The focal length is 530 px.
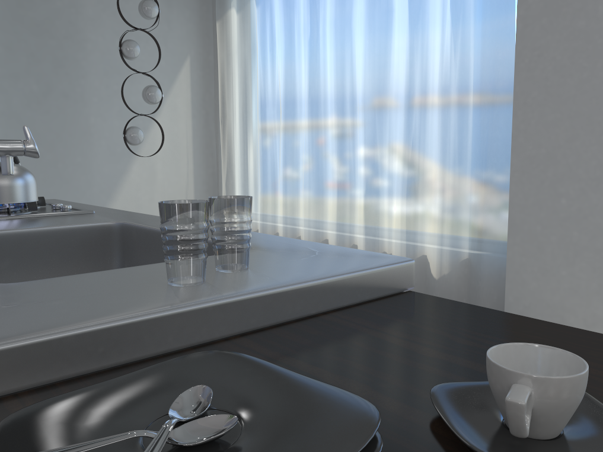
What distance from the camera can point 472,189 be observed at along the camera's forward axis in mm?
3258

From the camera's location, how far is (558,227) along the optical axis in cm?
277

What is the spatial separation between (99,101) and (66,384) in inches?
182

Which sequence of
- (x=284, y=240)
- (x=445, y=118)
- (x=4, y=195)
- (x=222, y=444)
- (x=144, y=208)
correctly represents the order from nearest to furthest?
(x=222, y=444) → (x=284, y=240) → (x=4, y=195) → (x=445, y=118) → (x=144, y=208)

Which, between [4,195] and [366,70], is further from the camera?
[366,70]

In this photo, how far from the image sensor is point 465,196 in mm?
3300

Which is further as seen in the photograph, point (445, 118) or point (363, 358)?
point (445, 118)

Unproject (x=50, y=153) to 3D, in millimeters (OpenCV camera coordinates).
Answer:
(-2148, -623, 4490)

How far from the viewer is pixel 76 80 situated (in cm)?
458

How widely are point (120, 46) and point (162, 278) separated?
12.6 ft

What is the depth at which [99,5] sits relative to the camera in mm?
4646

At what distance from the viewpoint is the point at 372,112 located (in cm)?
374

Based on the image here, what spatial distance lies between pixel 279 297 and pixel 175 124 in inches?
188

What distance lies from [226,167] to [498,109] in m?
2.90

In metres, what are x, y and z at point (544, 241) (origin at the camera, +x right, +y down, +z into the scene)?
(1.31, 0.09, 2.83)

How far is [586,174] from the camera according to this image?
2.64m

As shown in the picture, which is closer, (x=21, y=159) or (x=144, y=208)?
(x=21, y=159)

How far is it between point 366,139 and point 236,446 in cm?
354

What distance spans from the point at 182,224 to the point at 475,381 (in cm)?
42

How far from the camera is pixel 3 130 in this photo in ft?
13.9

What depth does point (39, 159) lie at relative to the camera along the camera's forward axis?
4438 mm

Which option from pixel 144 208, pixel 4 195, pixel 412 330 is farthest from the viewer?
pixel 144 208

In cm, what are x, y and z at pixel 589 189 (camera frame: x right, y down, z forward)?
(144, -18, 264)
